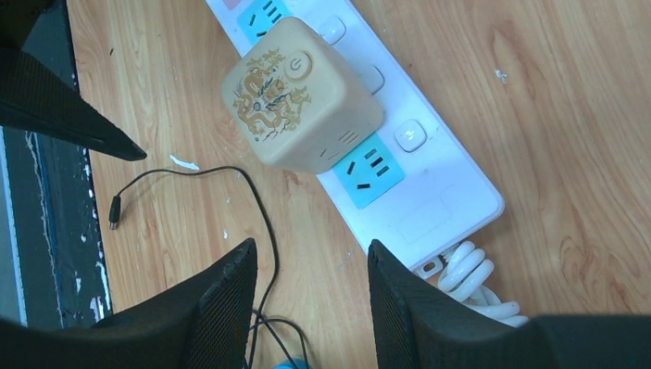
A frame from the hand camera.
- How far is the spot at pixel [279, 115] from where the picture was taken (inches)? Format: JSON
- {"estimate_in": 7.4}
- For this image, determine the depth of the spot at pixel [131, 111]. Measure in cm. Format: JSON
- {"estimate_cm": 35.7}
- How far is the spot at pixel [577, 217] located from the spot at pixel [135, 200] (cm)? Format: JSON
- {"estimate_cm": 33.1}
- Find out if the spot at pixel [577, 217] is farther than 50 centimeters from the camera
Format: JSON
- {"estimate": false}
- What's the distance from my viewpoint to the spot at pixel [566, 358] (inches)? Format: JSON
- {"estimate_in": 1.2}
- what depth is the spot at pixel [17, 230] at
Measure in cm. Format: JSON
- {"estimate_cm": 41.0}
